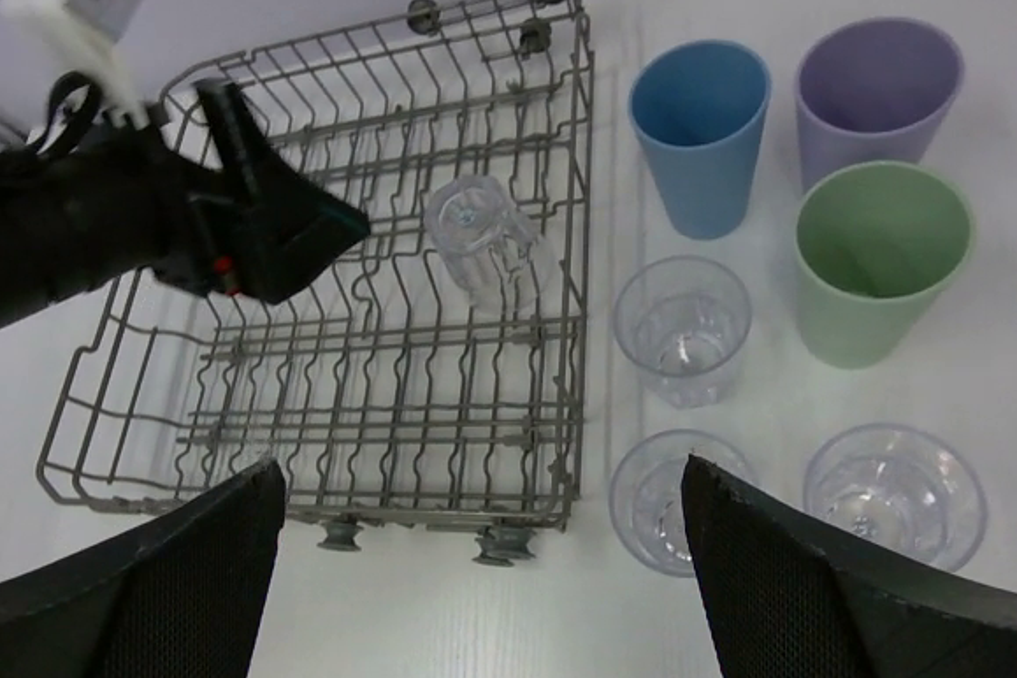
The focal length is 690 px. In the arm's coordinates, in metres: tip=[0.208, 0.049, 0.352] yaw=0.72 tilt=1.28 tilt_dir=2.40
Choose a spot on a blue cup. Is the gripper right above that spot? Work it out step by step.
Blue cup: pixel (699, 122)
Where the gripper would land: (662, 599)
Gap right in the image ≈ 0.067 m
Gap up in the image ≈ 0.319 m
Image right, in the arm's axes = (cos(yaw), sin(yaw)) = (cos(0.72), sin(0.72)) = (0.752, 0.659)
Image up, in the arm's axes = (-sin(yaw), cos(yaw)) = (-0.659, 0.752)
Move = gap right × image right + gap up × image up = 0.067 × (0.752, 0.659) + 0.319 × (-0.659, 0.752) = (-0.160, 0.284) m
Target = tip + move = (0.208, 0.049) + (-0.160, 0.284) = (0.048, 0.333) m
Distance to move = √((-0.160)² + 0.284²) = 0.326 m
Lined up (within 0.02 m)? 0.326 ≥ 0.02, so no
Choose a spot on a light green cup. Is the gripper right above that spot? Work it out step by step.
Light green cup: pixel (884, 245)
Where the gripper would land: (662, 599)
Gap right in the image ≈ 0.161 m
Gap up in the image ≈ 0.195 m
Image right, in the arm's axes = (cos(yaw), sin(yaw)) = (cos(0.72), sin(0.72)) = (0.752, 0.659)
Image up, in the arm's axes = (-sin(yaw), cos(yaw)) = (-0.659, 0.752)
Move = gap right × image right + gap up × image up = 0.161 × (0.752, 0.659) + 0.195 × (-0.659, 0.752) = (-0.007, 0.253) m
Target = tip + move = (0.208, 0.049) + (-0.007, 0.253) = (0.201, 0.302) m
Distance to move = √((-0.007)² + 0.253²) = 0.253 m
Lined up (within 0.02 m)? 0.253 ≥ 0.02, so no
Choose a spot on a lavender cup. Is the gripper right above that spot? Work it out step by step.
Lavender cup: pixel (879, 78)
Where the gripper would land: (662, 599)
Gap right in the image ≈ 0.175 m
Gap up in the image ≈ 0.296 m
Image right, in the arm's axes = (cos(yaw), sin(yaw)) = (cos(0.72), sin(0.72)) = (0.752, 0.659)
Image up, in the arm's axes = (-sin(yaw), cos(yaw)) = (-0.659, 0.752)
Move = gap right × image right + gap up × image up = 0.175 × (0.752, 0.659) + 0.296 × (-0.659, 0.752) = (-0.063, 0.338) m
Target = tip + move = (0.208, 0.049) + (-0.063, 0.338) = (0.145, 0.387) m
Distance to move = √((-0.063)² + 0.338²) = 0.344 m
Lined up (within 0.02 m)? 0.344 ≥ 0.02, so no
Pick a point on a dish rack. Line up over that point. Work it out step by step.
Dish rack: pixel (387, 394)
Where the gripper would land: (662, 599)
Gap right in the image ≈ -0.208 m
Gap up in the image ≈ 0.171 m
Image right, in the arm's axes = (cos(yaw), sin(yaw)) = (cos(0.72), sin(0.72)) = (0.752, 0.659)
Image up, in the arm's axes = (-sin(yaw), cos(yaw)) = (-0.659, 0.752)
Move = gap right × image right + gap up × image up = -0.208 × (0.752, 0.659) + 0.171 × (-0.659, 0.752) = (-0.269, -0.008) m
Target = tip + move = (0.208, 0.049) + (-0.269, -0.008) = (-0.061, 0.041) m
Distance to move = √((-0.269)² + (-0.008)²) = 0.269 m
Lined up already (within 0.02 m)? 0.269 ≥ 0.02, so no
